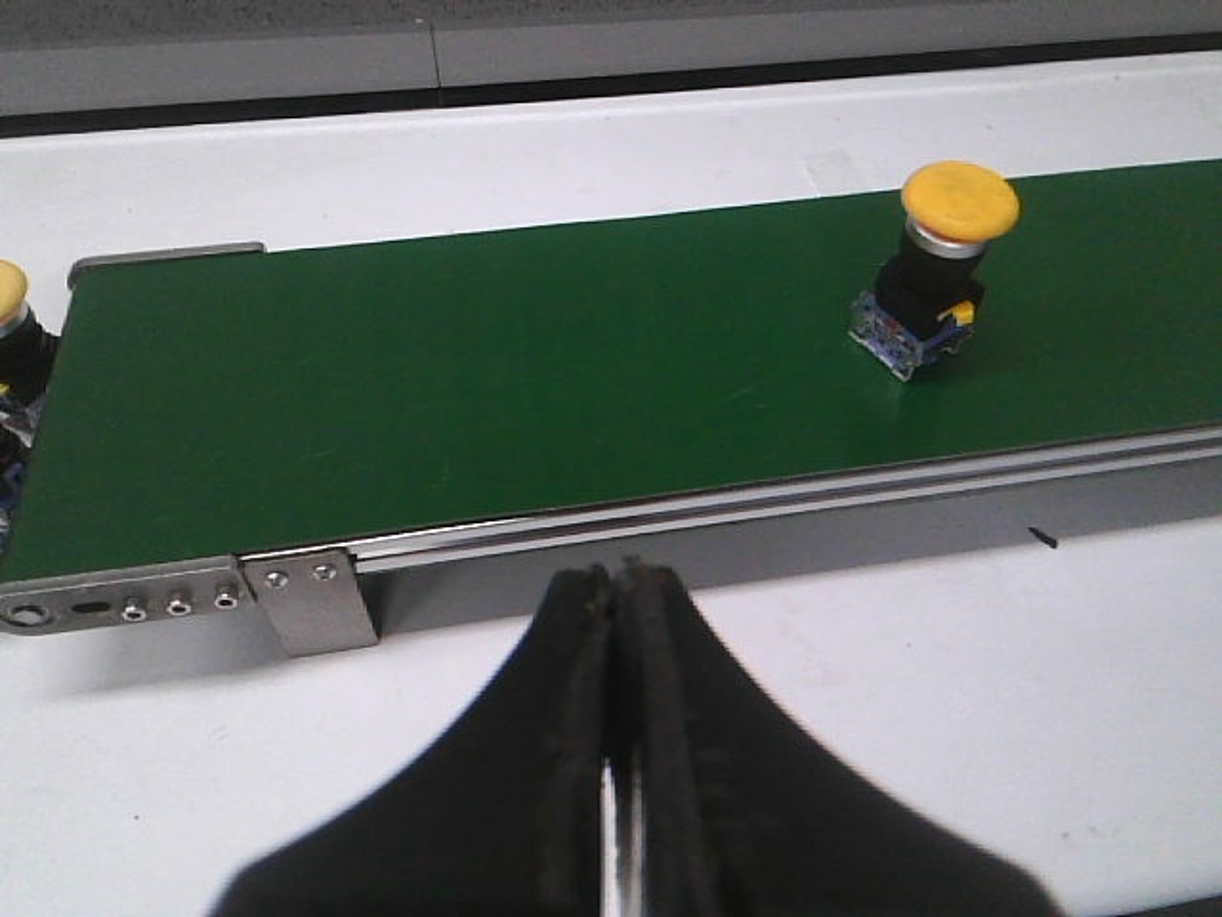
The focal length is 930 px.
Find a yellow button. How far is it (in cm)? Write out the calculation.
Position in the image: (961, 201)
Edges: (905, 183), (1017, 220)
Span in the image = sqrt((1017 - 905)^2 + (220 - 183)^2) = 118 px
True span: about 3.8 cm
Distance = focal length * true span / span in the image = 930 * 3.8 / 118 = 29.9 cm
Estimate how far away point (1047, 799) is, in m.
0.334
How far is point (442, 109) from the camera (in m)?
0.581
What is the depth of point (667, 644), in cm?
9.5
